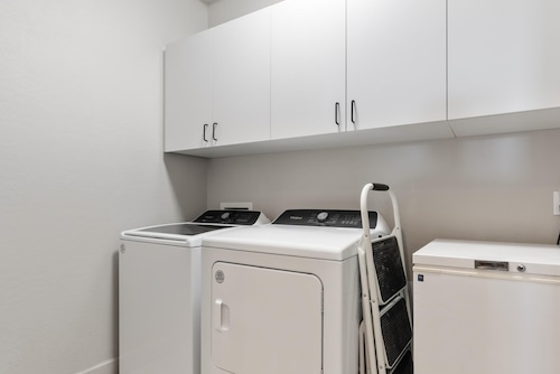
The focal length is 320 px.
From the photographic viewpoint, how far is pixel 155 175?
7.55 ft

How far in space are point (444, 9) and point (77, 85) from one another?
1925 millimetres

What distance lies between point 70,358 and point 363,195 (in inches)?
73.5

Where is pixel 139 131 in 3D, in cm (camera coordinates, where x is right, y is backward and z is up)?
(-92, -222, 36)

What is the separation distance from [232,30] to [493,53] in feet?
4.79

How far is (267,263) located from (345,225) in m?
0.62

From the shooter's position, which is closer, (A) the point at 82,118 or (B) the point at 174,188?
(A) the point at 82,118

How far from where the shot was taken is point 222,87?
2.07 meters

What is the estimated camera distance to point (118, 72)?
211 centimetres

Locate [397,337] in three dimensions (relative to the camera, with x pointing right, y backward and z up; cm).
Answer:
(52, -135, -67)

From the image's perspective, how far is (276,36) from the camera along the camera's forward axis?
185 centimetres

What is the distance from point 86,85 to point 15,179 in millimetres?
644

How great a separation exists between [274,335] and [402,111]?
1.13 m

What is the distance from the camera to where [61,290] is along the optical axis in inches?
71.9

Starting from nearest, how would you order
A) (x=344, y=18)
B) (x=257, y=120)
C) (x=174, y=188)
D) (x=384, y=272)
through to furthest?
(x=384, y=272)
(x=344, y=18)
(x=257, y=120)
(x=174, y=188)

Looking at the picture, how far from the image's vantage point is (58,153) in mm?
1838

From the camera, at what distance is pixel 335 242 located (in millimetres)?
1306

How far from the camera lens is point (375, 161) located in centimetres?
190

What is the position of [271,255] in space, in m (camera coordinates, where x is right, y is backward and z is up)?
(-0.03, -1.33, -0.29)

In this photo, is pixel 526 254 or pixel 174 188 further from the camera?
pixel 174 188

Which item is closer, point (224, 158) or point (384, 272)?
point (384, 272)

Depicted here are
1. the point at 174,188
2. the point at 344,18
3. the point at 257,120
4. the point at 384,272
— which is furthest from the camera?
the point at 174,188

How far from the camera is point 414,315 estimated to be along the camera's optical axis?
112 cm
